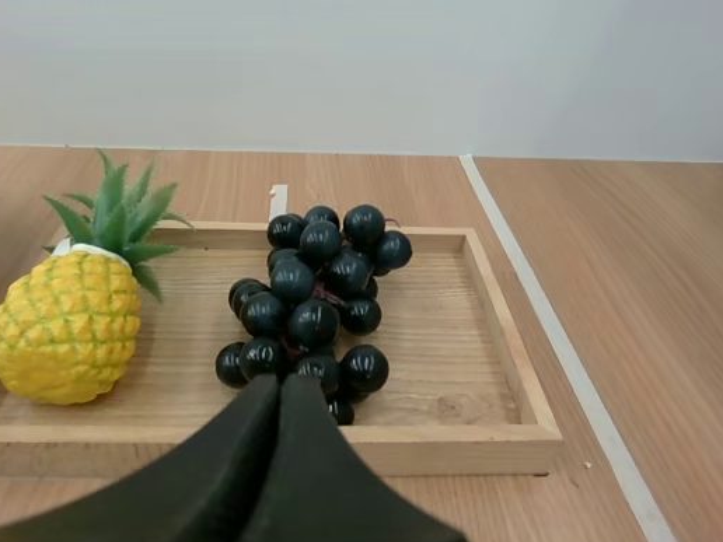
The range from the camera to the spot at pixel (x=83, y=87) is 426 millimetres.
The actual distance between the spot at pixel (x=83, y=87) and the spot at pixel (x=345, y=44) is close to 215 millimetres.
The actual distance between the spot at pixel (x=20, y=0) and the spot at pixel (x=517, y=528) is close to 465 millimetres.
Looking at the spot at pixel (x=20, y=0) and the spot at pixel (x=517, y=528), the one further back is the spot at pixel (x=20, y=0).
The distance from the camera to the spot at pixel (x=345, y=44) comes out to 422 millimetres.
